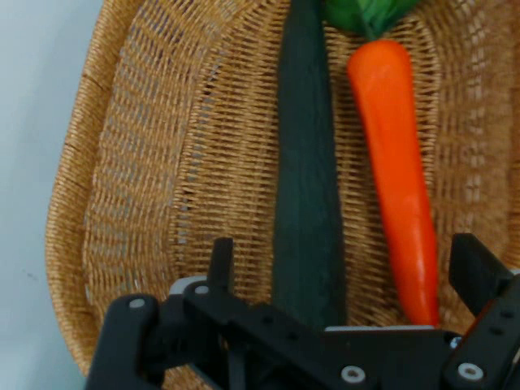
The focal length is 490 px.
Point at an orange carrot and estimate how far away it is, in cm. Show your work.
Position in the image: (379, 67)
Edge pixels: (373, 42), (436, 323)
Apparent size = sqrt((436 - 373)^2 + (323 - 42)^2) = 288 px
Actual size ≈ 17.1 cm
Depth = focal length * actual size / apparent size = 490 * 17.1 / 288 = 29.1 cm
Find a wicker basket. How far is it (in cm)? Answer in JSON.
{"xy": [168, 164], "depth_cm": 35.5}
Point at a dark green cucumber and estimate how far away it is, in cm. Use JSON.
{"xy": [309, 264], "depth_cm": 26.1}
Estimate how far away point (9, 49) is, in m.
0.450
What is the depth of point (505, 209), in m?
0.258
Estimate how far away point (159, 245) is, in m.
0.340
